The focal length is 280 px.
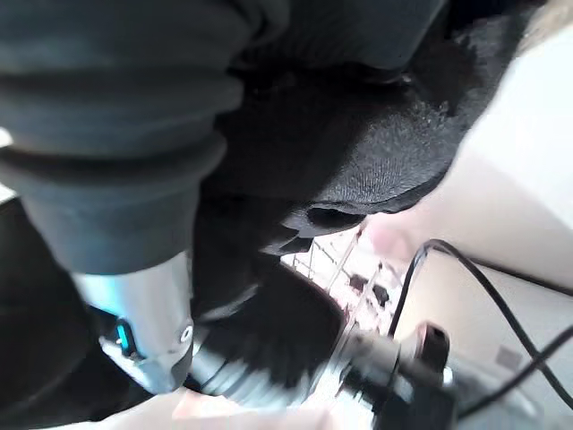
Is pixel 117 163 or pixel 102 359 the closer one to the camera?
pixel 117 163

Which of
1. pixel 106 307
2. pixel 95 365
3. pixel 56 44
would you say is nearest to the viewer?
pixel 56 44

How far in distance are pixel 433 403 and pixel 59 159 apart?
0.452 ft

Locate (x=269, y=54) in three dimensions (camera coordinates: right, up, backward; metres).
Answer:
(-0.001, 0.045, -0.073)

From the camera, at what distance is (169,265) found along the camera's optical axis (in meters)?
0.07

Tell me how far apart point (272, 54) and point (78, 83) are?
4.6cm

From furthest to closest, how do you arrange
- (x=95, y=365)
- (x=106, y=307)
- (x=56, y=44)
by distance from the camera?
(x=95, y=365), (x=106, y=307), (x=56, y=44)

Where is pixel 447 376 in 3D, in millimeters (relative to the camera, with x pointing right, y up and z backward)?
(72, -62, -118)

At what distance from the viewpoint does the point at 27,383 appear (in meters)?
0.08

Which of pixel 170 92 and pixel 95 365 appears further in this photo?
pixel 95 365

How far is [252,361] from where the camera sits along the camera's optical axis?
0.480 feet

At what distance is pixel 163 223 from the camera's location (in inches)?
2.55

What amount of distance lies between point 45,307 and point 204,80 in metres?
0.09

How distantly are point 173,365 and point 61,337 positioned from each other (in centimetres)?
3.7

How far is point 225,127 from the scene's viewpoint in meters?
0.08

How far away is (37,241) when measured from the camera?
0.299 feet

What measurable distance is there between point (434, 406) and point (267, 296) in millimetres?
89

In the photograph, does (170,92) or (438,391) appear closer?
(170,92)

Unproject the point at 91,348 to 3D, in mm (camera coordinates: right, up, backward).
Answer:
(-65, -43, -101)

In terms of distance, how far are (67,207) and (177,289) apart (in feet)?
0.12

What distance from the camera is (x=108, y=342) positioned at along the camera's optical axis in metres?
0.08

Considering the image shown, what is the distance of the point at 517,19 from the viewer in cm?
7.5

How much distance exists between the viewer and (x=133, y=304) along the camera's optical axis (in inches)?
2.95
